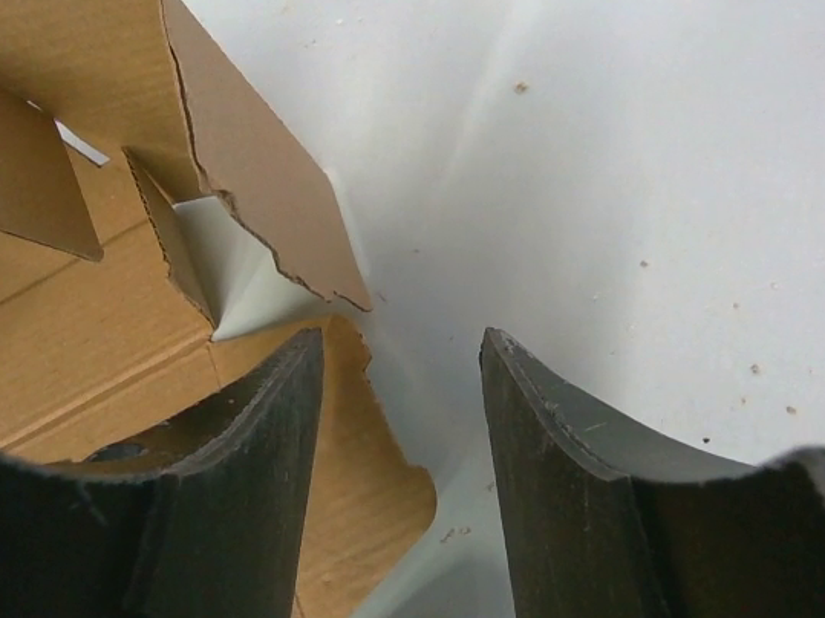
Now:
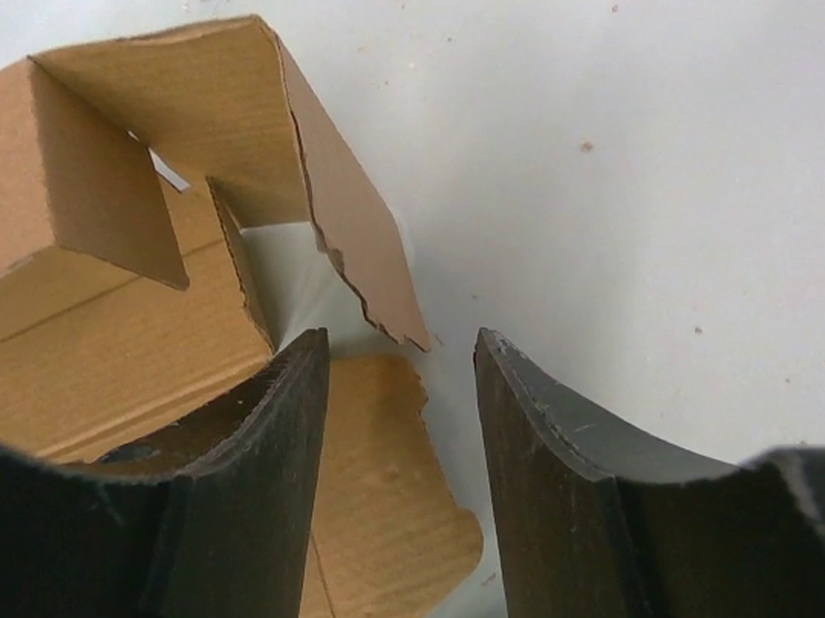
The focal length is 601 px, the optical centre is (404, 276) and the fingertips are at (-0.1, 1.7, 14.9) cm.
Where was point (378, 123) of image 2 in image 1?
[308, 84]
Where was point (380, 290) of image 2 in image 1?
[298, 243]
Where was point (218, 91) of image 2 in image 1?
[111, 45]
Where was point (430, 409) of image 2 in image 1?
[375, 367]
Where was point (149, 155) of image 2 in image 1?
[55, 126]
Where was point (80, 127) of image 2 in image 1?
out of view
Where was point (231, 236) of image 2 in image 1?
[156, 207]
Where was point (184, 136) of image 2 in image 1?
[89, 102]
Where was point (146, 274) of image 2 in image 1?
[51, 245]
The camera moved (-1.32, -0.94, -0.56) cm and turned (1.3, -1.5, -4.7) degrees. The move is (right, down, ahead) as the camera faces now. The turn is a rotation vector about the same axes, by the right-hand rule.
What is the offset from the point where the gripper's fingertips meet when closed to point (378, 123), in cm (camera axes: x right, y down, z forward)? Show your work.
Match in image 1: (308, 84)
Lens distortion: small
With the camera's turn undone = (308, 84) rotated by (-1.3, 1.5, 4.7) degrees = (340, 93)
Disparity in x = 340 - 378 = -38 px
Pixels from centre = 340 - 404 = -64 px
Depth = (focal length * move right - pixels from centre * move ahead) / disparity = (601 * (-1.32) - (-64) * (-0.56)) / (-38) = (-793.32 - 35.84) / (-38) = -829.16 / (-38) = 21.8 cm
Right of the camera = (x - centre x) * depth / focal length = (378 - 404) * 21.8 / 601 = -0.9 cm
Down from the camera = (y - centre y) * depth / focal length = (123 - 276) * 21.8 / 601 = -5.5 cm
Offset = (right, down, depth) - fingertips = (-0.9, -5.5, 21.8) - (-0.1, 1.7, 14.9) = (-0.8, -7.2, 6.9) cm
Between the fingers? no
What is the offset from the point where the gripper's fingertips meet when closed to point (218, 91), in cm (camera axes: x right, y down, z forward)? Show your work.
Match in image 1: (111, 45)
Lens distortion: small
With the camera's turn undone = (111, 45) rotated by (-1.3, 1.5, 4.7) degrees = (152, 41)
Disparity in x = 152 - 218 = -66 px
Pixels from centre = 152 - 404 = -252 px
Depth = (focal length * move right - pixels from centre * move ahead) / disparity = (601 * (-1.32) - (-252) * (-0.56)) / (-66) = (-793.32 - 141.12) / (-66) = -934.44 / (-66) = 14.2 cm
Right of the camera = (x - centre x) * depth / focal length = (218 - 404) * 14.2 / 601 = -4.4 cm
Down from the camera = (y - centre y) * depth / focal length = (91 - 276) * 14.2 / 601 = -4.4 cm
Offset = (right, down, depth) - fingertips = (-4.4, -4.4, 14.2) - (-0.1, 1.7, 14.9) = (-4.3, -6.1, -0.7) cm
Between the fingers? no
